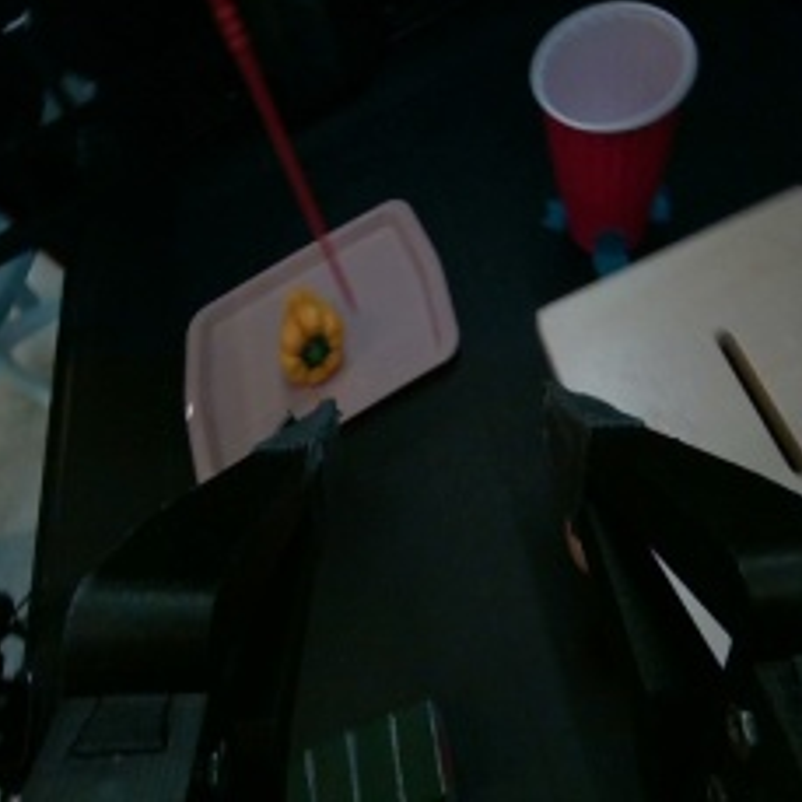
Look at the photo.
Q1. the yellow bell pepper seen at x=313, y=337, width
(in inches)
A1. 1.8 in

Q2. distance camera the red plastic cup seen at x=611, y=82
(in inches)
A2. 16.3 in

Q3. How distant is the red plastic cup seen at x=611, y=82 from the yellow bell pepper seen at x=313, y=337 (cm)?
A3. 26.7 cm

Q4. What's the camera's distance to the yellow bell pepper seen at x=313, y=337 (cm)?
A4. 41.6 cm

